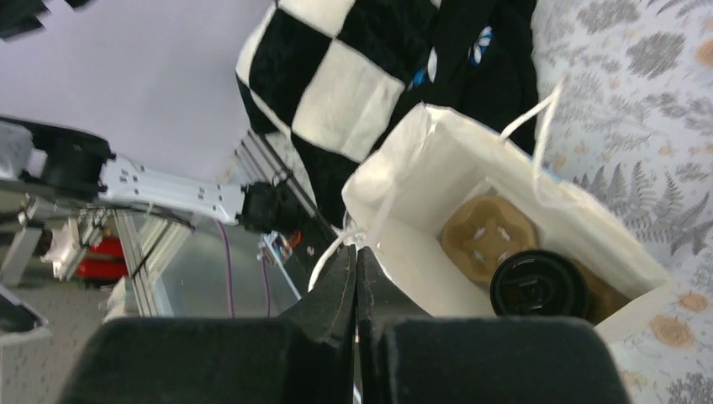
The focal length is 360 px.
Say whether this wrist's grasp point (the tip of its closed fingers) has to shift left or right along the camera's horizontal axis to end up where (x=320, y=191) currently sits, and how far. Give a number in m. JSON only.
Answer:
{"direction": "left", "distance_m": 0.066}

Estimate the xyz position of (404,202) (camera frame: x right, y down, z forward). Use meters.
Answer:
(0.049, -0.004, 0.399)

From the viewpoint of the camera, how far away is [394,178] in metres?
0.344

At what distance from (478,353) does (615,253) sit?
331 mm

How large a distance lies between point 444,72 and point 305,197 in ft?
1.149

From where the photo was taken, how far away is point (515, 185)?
1.271 ft

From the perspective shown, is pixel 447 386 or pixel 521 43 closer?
pixel 447 386

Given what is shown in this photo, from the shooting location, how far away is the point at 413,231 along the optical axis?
1.471 feet

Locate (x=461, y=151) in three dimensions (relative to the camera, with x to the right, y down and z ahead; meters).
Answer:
(0.103, -0.056, 0.369)

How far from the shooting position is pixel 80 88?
0.654 m

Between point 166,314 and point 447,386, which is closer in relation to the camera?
point 447,386

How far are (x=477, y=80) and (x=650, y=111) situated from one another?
0.219 metres

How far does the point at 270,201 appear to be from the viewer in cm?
61.8

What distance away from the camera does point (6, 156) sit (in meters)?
0.410

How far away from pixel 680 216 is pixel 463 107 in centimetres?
29.6

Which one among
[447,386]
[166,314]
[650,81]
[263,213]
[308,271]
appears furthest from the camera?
[166,314]

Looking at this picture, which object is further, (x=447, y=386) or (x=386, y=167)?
(x=386, y=167)

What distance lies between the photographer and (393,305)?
0.084m

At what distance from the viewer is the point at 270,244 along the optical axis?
757 mm

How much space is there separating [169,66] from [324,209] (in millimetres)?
428

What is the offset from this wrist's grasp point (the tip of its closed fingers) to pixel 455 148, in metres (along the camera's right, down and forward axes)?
(0.095, -0.076, 0.212)

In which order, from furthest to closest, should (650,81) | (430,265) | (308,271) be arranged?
(308,271), (650,81), (430,265)

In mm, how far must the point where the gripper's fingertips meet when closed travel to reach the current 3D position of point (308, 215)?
566

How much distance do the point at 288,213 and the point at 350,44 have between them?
311 mm

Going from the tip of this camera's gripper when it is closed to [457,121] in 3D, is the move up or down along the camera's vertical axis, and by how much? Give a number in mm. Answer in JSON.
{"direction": "up", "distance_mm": 90}

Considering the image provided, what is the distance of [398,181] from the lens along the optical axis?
352 millimetres

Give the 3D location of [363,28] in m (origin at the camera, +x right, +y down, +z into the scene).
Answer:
(0.005, -0.262, 0.532)
